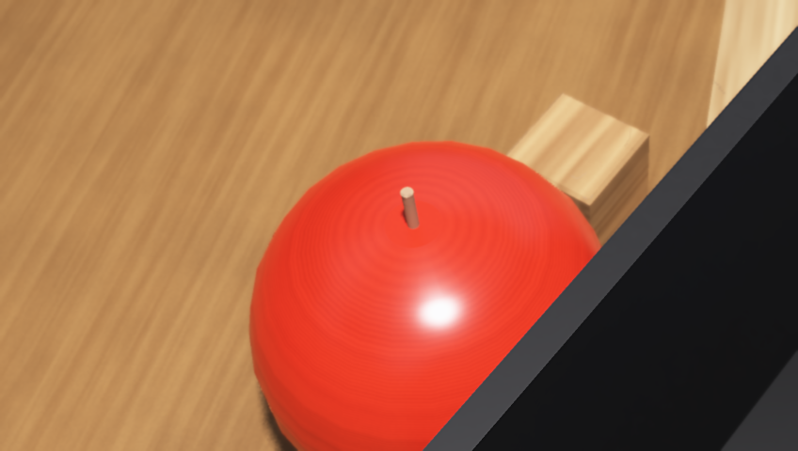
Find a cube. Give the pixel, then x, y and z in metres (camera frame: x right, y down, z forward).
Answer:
[589, 161], at (0.046, -0.016, 0.325)

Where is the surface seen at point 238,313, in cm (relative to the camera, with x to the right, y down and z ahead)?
(-4.1, 2.3, 34.4)

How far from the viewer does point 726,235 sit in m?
0.222

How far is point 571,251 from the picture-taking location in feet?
0.876

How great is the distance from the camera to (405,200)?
253mm

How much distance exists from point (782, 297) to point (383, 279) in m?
0.084

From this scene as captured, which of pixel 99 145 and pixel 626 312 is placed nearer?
pixel 626 312

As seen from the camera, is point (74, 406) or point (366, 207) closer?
point (366, 207)

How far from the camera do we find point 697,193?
200 millimetres

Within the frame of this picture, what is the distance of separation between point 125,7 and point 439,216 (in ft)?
0.636

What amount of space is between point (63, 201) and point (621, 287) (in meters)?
0.220

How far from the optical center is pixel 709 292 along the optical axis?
231 mm

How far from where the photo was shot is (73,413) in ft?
1.090

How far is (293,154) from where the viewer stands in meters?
0.373

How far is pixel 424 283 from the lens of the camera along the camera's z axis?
25.5 cm

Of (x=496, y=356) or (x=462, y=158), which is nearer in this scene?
(x=496, y=356)

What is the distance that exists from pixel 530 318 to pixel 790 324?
0.071 metres

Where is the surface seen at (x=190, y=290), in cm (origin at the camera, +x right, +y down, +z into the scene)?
(-5.4, 1.7, 35.0)
